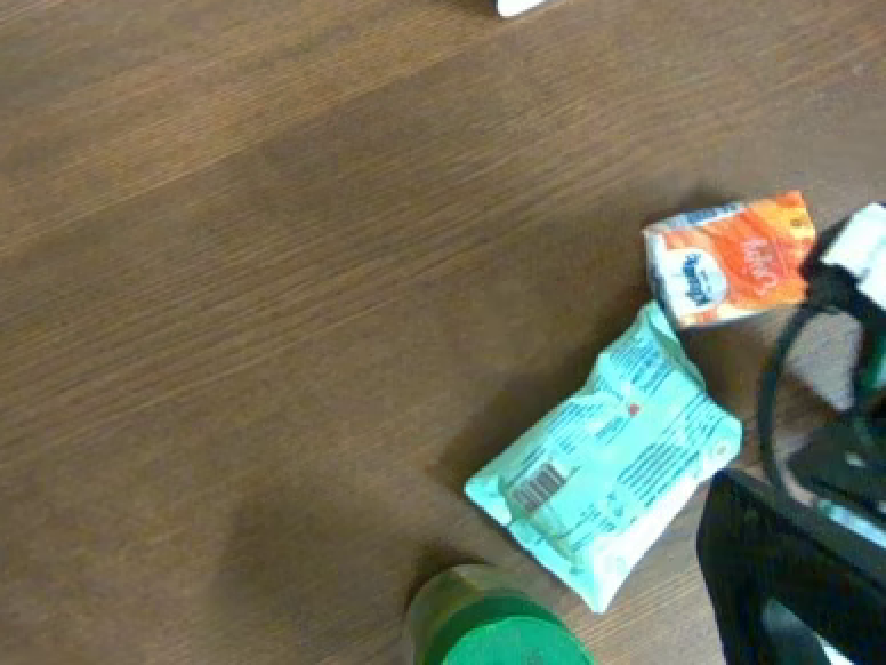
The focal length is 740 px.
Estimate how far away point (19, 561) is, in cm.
35.4
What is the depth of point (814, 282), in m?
0.302
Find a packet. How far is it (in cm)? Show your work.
Pixel: (583, 490)
Opposite edges: (530, 551), (701, 380)
Size in the image = √((701 − 530)² + (551 − 380)²) = 242 px
Real size ≈ 11.2 cm
Depth = focal length × real size ÷ size in the image = 740 × 11.2 ÷ 242 = 34.2 cm
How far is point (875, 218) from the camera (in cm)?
29.5
